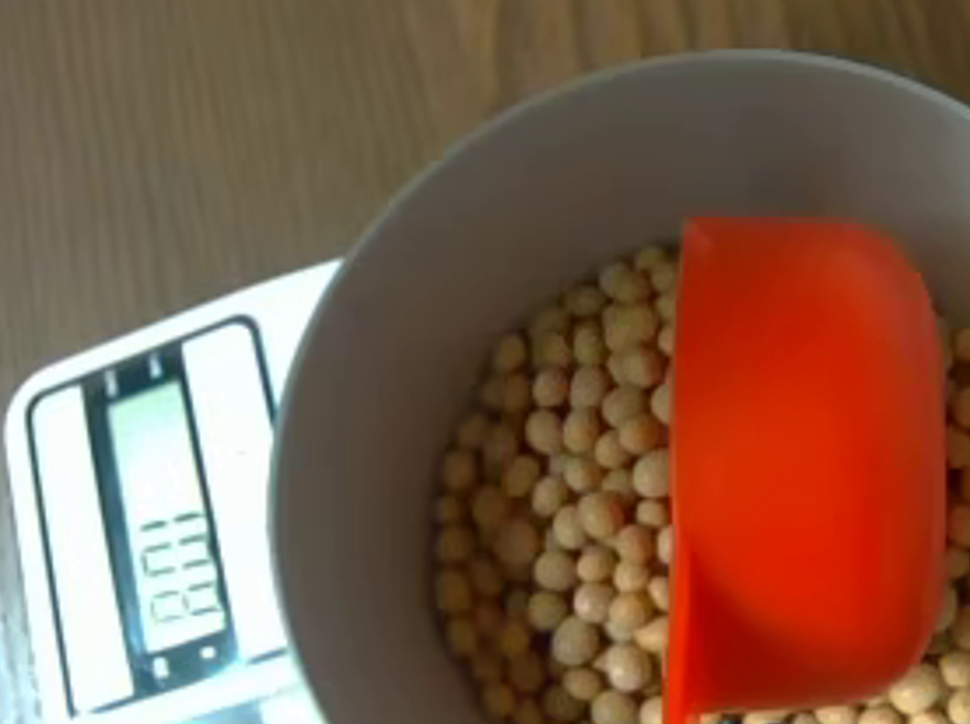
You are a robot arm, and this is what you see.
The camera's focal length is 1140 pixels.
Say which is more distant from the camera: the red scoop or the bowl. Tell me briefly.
My answer is the bowl.

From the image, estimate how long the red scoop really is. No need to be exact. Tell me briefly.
That's around 58 millimetres.

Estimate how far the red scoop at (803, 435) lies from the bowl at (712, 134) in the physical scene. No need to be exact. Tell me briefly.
Around 65 millimetres, point to point.

